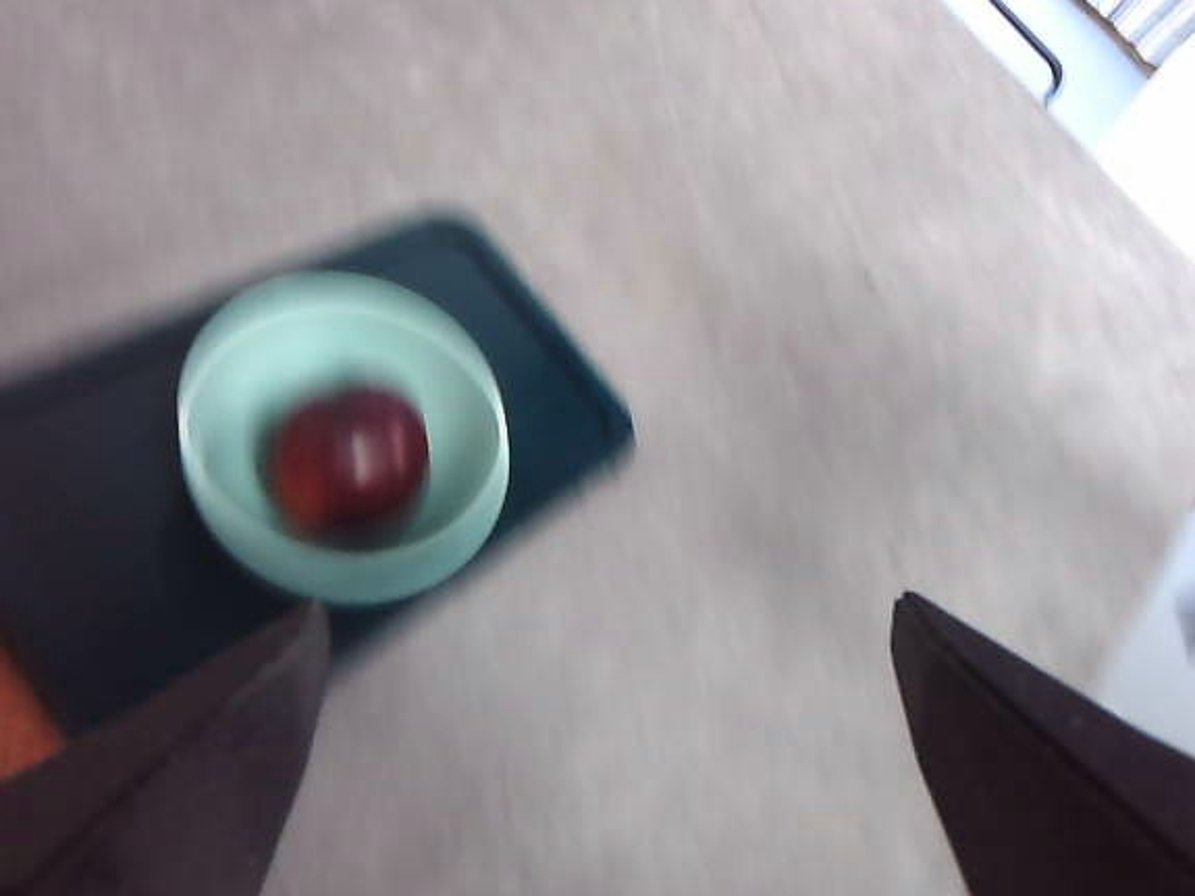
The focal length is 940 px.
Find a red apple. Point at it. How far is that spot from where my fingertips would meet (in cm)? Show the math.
Where the fingertips would meet: pixel (621, 624), depth: about 12.3 cm
Red apple: pixel (346, 468), depth: about 35.8 cm
Ahead = object depth - fingertip depth = 35.8 - 12.3 = 23.5 cm
Right of the fingertips: about -10.3 cm
Down from the fingertips: about -0.3 cm
Total distance = sqrt(ahead^2 + right^2 + down^2) = sqrt(23.5^2 + (-10.3)^2 + (-0.3)^2) = 25.7 cm
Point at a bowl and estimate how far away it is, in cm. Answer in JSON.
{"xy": [300, 335], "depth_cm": 39.2}
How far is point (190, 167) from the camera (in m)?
0.451
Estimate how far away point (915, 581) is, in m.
0.510
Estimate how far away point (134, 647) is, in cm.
33.9
